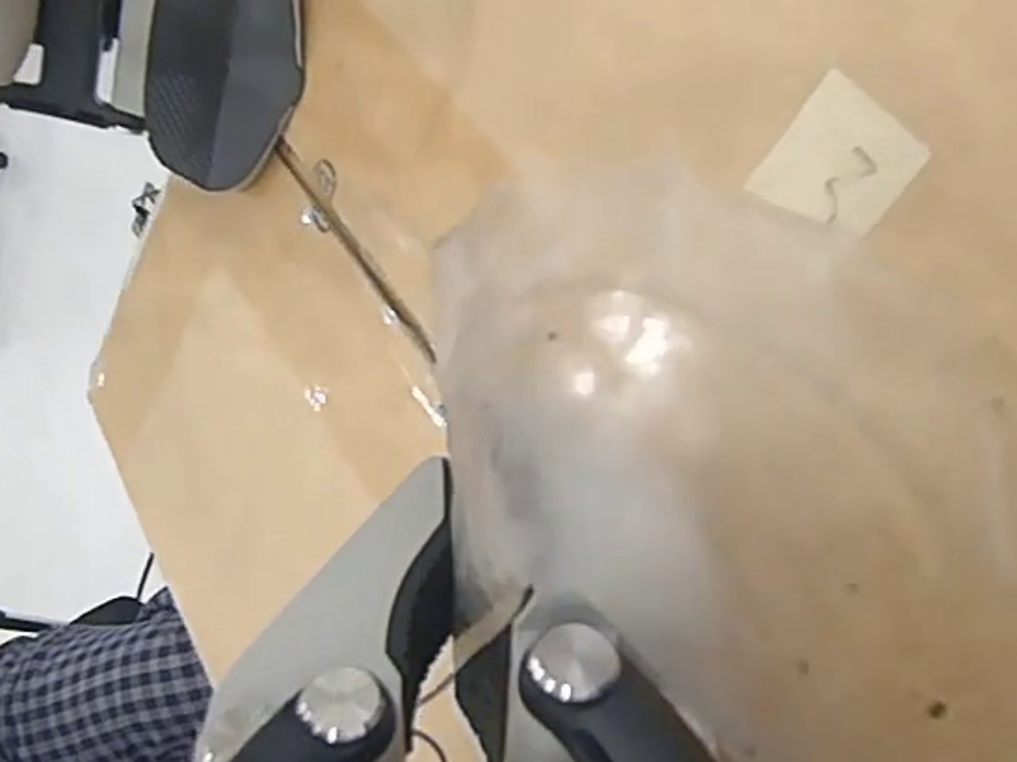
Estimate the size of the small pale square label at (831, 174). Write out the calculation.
Actual size ≈ 1.7 cm
Edge pixels: (799, 216), (884, 108)
Apparent size = sqrt((884 - 799)^2 + (216 - 108)^2) = 137 px
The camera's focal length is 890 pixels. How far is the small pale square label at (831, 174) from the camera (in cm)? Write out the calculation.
Distance = focal length * actual size / apparent size = 890 * 1.7 / 137 = 11.0 cm
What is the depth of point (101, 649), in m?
0.83
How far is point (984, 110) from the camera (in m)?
0.11
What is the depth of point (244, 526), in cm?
22.5
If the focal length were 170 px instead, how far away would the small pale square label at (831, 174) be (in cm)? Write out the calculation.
Distance = focal length * actual size / apparent size = 170 * 1.7 / 137 = 2.1 cm
